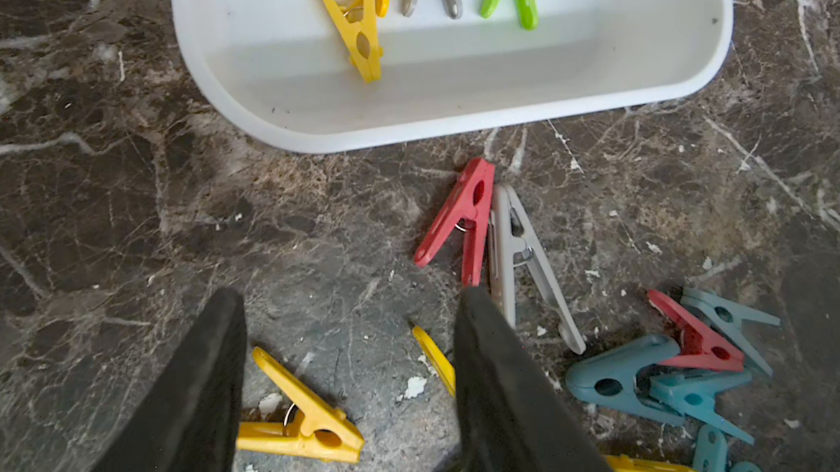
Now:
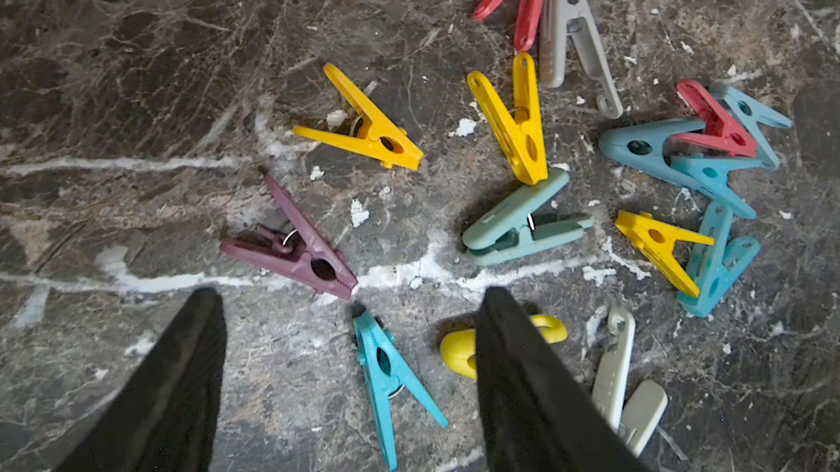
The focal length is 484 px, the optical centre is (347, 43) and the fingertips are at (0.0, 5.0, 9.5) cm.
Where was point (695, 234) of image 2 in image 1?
[688, 468]
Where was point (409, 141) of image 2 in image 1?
[348, 428]
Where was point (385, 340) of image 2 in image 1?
out of view
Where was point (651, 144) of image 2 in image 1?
[621, 381]
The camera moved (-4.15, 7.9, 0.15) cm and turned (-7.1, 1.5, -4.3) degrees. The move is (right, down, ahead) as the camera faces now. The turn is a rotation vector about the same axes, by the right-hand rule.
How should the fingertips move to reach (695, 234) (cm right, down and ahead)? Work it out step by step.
Match in image 1: (688, 468)
Lens distortion: small
With the camera's turn undone = (688, 468) rotated by (7.1, -1.5, 4.3) degrees = (612, 387)
Disparity in y = 387 − 234 = 153 px
Pixels from centre = 387 − 43 = 344 px
Depth = (focal length × move down − pixels from centre × move ahead) ÷ disparity = (484 × 7.9 − 344 × 0.15) ÷ 153 = (3823.6 − 51.6) ÷ 153 = 3772 ÷ 153 = 24.7 cm
Right of the camera ≈ 17.9 cm
Down from the camera ≈ 9.1 cm
Offset = (right, down, depth) − fingertips = (17.9, 9.1, 24.7) − (0.0, 5.0, 9.5) = (17.9, 4.1, 15.2) cm
Would the fingertips close on that exact spot? no
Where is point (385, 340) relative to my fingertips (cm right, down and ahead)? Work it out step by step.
Match in image 1: out of view, so can't triangulate
Depth ≈ 19.5 cm
Right of the camera ≈ 1.5 cm
Down from the camera ≈ 11.2 cm
Offset = (right, down, depth) − fingertips = (1.5, 11.2, 19.5) − (0.0, 5.0, 9.5) = (1.5, 6.2, 10.0) cm
Would the fingertips close on that exact spot? no
